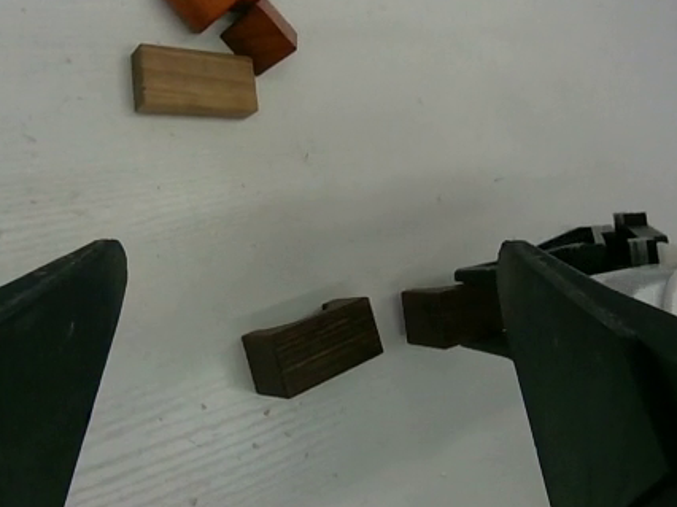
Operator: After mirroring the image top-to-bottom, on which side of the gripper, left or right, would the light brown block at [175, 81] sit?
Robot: Left.
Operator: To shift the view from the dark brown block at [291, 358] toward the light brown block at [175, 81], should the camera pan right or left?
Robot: Left.
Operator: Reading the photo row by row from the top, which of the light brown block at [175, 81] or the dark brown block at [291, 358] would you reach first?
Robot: The light brown block.
